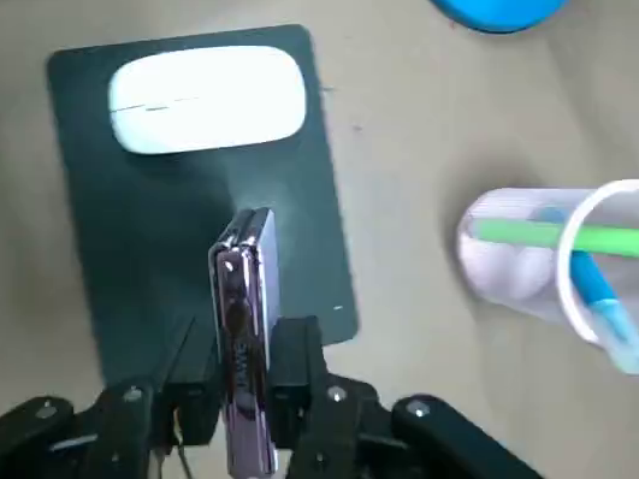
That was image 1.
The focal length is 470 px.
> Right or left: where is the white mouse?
left
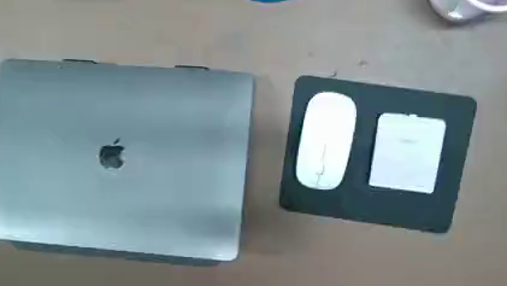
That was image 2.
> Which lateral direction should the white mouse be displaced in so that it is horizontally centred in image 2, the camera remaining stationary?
left
